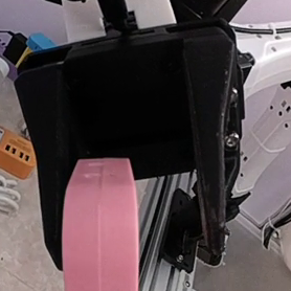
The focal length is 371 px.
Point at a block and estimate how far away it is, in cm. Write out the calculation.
Location: (100, 264)
Edge pixels: (64, 274), (138, 274)
Apparent span = 138 − 64 = 74 px
True span ≈ 1.6 cm
Depth = focal length × true span ÷ apparent span = 371 × 1.6 ÷ 74 = 8.0 cm
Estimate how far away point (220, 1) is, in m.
0.218
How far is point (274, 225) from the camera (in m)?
0.823
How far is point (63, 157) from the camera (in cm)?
12.6
